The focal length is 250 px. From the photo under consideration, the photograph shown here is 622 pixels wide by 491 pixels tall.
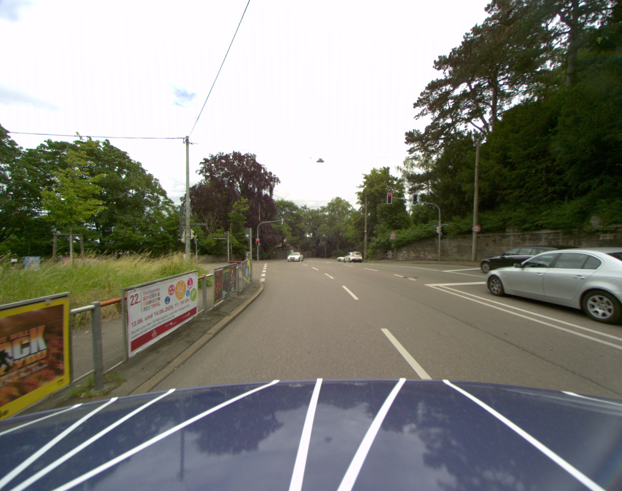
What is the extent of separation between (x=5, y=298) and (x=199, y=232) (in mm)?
25836

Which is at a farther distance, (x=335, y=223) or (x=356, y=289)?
(x=335, y=223)

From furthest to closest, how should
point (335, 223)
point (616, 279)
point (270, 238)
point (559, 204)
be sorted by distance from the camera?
point (335, 223) > point (270, 238) > point (559, 204) > point (616, 279)

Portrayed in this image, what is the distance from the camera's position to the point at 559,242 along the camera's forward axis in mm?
13931

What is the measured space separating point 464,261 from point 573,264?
58.4 ft

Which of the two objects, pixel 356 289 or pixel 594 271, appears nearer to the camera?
pixel 594 271

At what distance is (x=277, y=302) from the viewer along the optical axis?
8.22 meters

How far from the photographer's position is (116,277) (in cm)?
837

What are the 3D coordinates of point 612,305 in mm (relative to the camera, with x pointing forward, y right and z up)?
(4246, 5555, -1109)

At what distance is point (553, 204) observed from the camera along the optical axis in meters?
14.5

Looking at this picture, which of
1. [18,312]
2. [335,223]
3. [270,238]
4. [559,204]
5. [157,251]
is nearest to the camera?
[18,312]

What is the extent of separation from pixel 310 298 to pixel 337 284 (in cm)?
348

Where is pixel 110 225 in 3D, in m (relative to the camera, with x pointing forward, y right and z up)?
(25.25, -19.73, 1.99)

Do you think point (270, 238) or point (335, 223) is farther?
point (335, 223)

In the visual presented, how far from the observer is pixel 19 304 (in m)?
4.95

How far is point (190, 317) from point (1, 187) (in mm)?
31832

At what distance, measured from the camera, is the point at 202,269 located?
9.86 metres

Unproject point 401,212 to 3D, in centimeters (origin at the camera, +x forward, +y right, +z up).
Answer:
(3648, 1364, 483)

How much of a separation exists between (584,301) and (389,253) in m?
29.7

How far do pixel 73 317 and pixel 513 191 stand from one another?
24210mm

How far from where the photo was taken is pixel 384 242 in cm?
3352

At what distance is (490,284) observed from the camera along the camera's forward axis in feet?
24.6

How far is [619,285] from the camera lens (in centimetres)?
418
